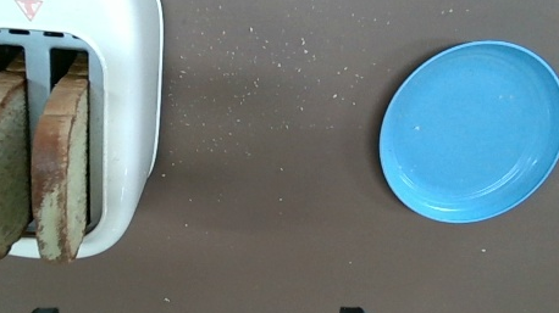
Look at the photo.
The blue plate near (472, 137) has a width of 19.6 cm.
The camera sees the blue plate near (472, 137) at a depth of 50.6 cm.
